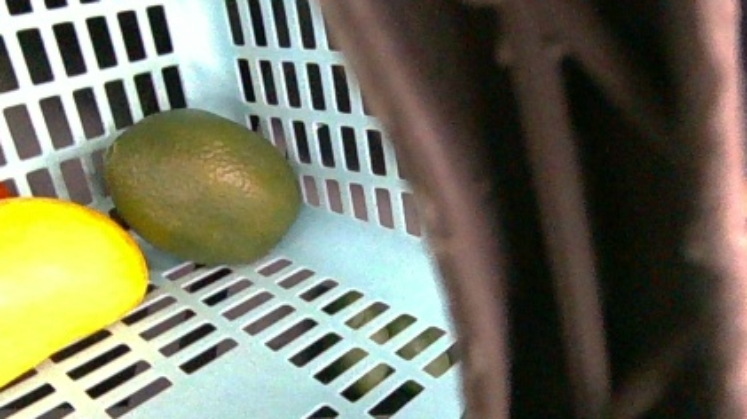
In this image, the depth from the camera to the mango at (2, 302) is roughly 22.8 centimeters.
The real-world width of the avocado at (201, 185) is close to 7.5 centimeters.
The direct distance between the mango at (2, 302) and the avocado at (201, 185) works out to 7.9 centimeters.
